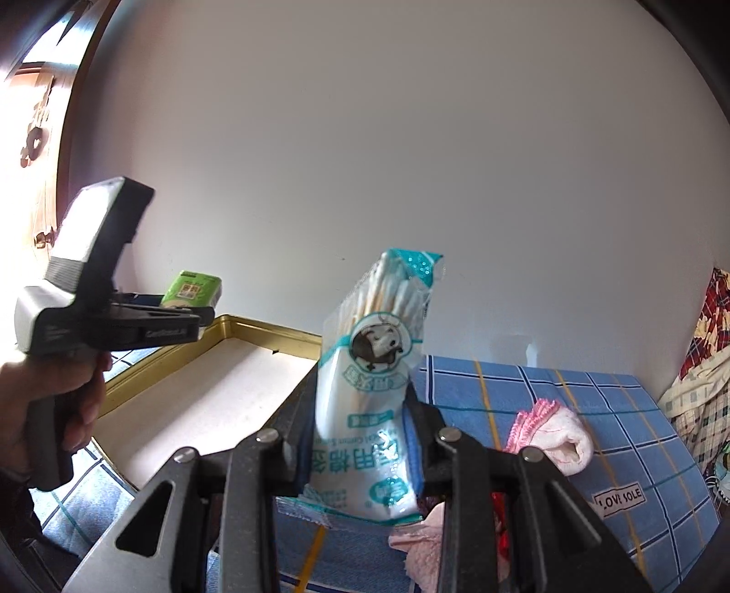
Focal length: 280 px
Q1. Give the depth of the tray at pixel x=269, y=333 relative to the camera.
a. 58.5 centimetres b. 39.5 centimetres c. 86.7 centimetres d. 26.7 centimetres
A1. b. 39.5 centimetres

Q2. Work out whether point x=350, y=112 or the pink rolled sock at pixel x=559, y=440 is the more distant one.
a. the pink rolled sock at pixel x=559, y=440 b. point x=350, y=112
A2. b. point x=350, y=112

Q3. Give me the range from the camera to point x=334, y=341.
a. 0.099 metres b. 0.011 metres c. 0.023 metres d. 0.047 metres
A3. a. 0.099 metres

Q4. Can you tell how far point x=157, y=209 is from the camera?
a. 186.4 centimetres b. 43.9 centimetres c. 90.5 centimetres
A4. b. 43.9 centimetres

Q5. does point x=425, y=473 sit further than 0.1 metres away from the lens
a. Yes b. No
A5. b. No

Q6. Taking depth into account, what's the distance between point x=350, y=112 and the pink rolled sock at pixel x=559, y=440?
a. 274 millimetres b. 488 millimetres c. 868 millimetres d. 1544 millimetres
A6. b. 488 millimetres

